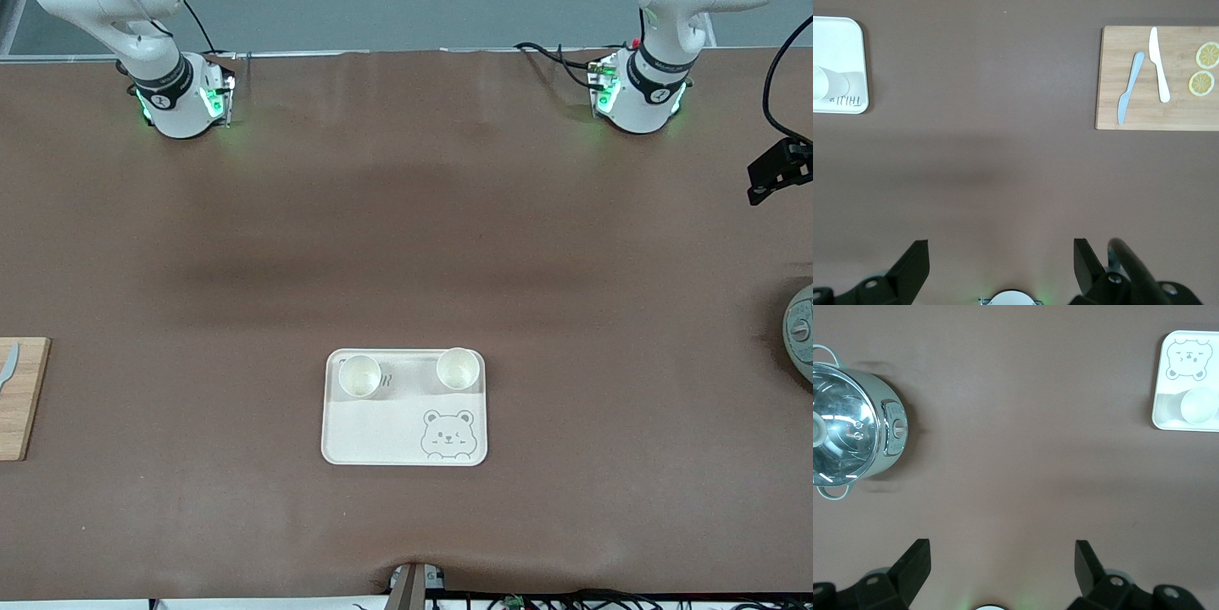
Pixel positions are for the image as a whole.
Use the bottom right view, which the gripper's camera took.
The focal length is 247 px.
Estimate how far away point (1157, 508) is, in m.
0.64
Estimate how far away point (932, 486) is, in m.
0.64
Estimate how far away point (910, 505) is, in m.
0.65
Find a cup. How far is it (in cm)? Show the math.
Position in the image: (1199, 406)
Opposite edges: (1191, 389), (1191, 423)
Size in pixels = 423 - 389 = 34 px
True size: about 7.1 cm
Depth = focal length * true size / size in pixels = 247 * 7.1 / 34 = 51.6 cm
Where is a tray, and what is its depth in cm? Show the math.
Position in the image: (1161, 388)
Opposite edges: (1185, 330), (1185, 430)
Size in pixels = 430 - 330 = 100 px
True size: about 22.5 cm
Depth = focal length * true size / size in pixels = 247 * 22.5 / 100 = 55.6 cm
